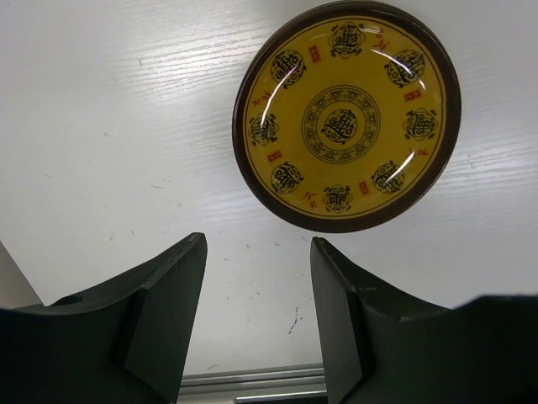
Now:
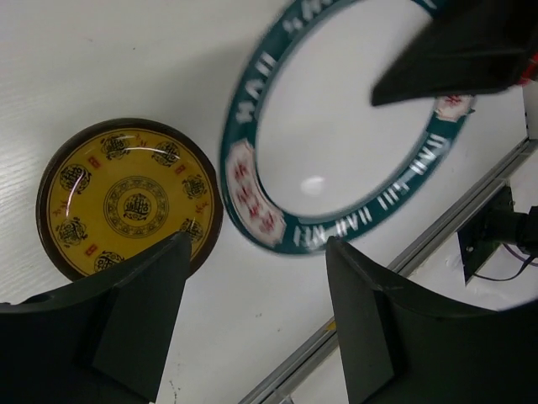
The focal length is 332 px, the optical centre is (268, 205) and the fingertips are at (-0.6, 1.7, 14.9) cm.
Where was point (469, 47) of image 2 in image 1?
out of view
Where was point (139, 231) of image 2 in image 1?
[330, 154]
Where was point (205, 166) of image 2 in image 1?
[450, 103]
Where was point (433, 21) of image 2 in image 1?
out of view
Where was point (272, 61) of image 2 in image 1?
out of view
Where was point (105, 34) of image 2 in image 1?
out of view
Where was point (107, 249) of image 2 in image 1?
[290, 161]
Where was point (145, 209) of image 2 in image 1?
[348, 132]
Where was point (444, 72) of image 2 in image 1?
out of view
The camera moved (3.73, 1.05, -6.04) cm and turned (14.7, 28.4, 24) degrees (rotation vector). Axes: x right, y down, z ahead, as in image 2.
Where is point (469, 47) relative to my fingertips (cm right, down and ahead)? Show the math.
In image 1: out of view, so can't triangulate
Estimated depth ≈ 17.7 cm
Right of the camera ≈ 10.9 cm
Down from the camera ≈ -8.5 cm
From the fingertips = (right, down, depth) - fingertips = (10.9, -8.5, 17.7) - (-0.6, 1.7, 14.9) = (11.5, -10.2, 2.8) cm
Between the fingers? no
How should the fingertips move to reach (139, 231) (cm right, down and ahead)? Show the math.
In image 1: (330, 154)
Lens distortion: small
Corrected for the turn = (330, 154) rotated by (-14.7, -28.4, -24) degrees = (157, 253)
Disparity in y = 253 - 231 = 22 px
Pixels from centre = 253 - 205 = 48 px
Depth = (focal length · move down - pixels from centre · move ahead) / disparity = (332 · 1.05 - 48 · (-6.04)) / 22 = (348.6 - (-289.92)) / 22 = 638.52 / 22 = 29.0 cm
Right of the camera = (x - centre x) · depth / focal length = (139 - 268) · 29.0 / 332 = -11.3 cm
Down from the camera = (y - centre y) · depth / focal length = (231 - 205) · 29.0 / 332 = 2.3 cm
From the fingertips = (right, down, depth) - fingertips = (-11.3, 2.3, 29.0) - (-0.6, 1.7, 14.9) = (-10.7, 0.6, 14.1) cm
Between the fingers? no
